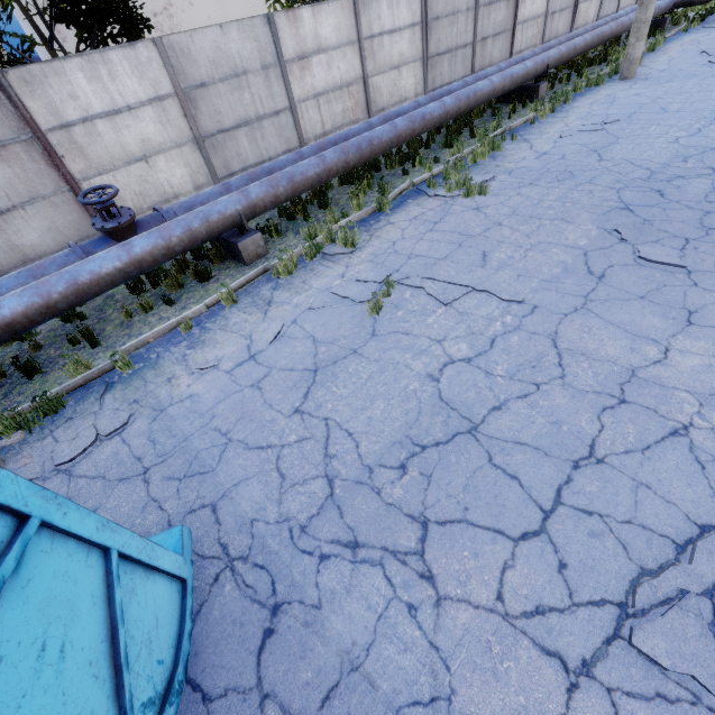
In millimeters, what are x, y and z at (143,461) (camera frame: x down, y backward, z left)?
(1244, -4264, 2547)

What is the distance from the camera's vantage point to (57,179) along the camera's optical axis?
7.20 m

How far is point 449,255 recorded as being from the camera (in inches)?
252

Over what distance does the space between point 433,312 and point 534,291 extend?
59.0 inches

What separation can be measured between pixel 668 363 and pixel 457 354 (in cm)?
224

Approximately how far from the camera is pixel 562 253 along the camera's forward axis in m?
5.84

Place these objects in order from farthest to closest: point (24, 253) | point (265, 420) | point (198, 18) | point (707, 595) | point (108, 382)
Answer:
point (198, 18), point (24, 253), point (108, 382), point (265, 420), point (707, 595)

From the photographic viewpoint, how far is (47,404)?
5083mm

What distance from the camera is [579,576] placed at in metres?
2.73

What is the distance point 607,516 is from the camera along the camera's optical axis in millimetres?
2984

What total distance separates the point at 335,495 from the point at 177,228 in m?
5.49

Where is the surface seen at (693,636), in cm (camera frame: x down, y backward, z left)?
(185, -237, -221)

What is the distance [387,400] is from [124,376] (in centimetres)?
416

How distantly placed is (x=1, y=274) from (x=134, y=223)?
314 cm

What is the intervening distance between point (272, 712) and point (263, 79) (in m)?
11.7

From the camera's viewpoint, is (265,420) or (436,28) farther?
(436,28)

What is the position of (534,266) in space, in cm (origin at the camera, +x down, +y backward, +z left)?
(-144, -571, -282)

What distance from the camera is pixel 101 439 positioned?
15.3 feet

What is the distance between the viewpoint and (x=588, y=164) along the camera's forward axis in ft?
26.8

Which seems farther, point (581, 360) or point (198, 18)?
point (198, 18)

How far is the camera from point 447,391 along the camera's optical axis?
422 cm

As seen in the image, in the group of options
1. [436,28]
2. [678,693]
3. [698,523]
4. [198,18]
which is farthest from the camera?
[198,18]

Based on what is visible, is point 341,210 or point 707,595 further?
point 341,210
